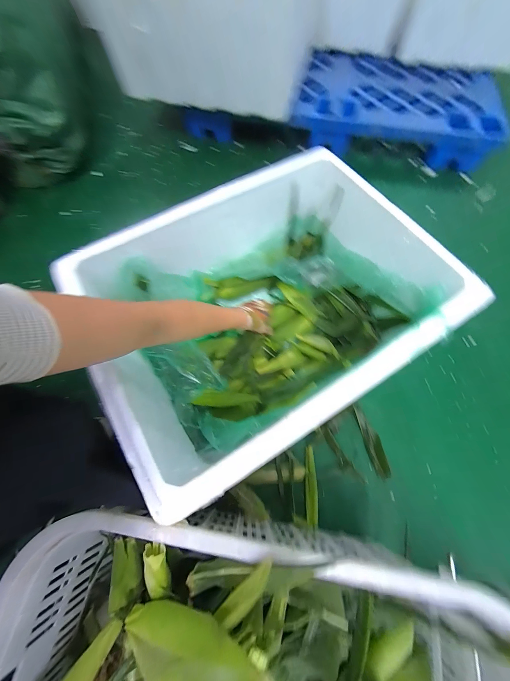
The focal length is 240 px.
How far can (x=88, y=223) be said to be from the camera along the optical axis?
35.00 inches

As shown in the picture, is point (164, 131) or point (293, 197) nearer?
point (293, 197)

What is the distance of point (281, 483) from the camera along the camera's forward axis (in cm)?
54.2

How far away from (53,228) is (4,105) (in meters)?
0.309

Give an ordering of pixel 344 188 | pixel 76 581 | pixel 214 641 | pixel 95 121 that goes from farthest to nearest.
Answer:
pixel 95 121
pixel 344 188
pixel 76 581
pixel 214 641

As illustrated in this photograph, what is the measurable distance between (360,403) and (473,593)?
1.435 ft

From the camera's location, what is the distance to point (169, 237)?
46.6 centimetres

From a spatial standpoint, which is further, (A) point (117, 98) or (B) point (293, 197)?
(A) point (117, 98)

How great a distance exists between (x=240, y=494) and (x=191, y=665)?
0.997ft

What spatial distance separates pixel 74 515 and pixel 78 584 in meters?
0.168

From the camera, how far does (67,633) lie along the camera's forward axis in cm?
35.4

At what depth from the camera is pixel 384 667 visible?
0.349 m

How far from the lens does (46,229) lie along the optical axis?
843 millimetres

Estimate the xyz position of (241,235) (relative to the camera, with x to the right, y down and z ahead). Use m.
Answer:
(-0.030, -0.239, 0.557)

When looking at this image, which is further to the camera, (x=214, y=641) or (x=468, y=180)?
(x=468, y=180)

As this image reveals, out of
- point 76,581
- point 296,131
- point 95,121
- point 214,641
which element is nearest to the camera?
point 214,641

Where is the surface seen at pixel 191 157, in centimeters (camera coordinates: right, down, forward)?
(-25.5, -74.1, 99.2)

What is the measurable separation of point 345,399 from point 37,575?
0.437 meters

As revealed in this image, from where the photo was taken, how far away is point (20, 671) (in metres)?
0.288

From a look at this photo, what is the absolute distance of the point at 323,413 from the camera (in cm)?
33.2

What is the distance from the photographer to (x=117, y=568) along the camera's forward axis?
32.6 centimetres

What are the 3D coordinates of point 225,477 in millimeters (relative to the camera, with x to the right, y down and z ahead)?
(-36, 168, 300)

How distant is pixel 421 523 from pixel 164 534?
58.3 cm
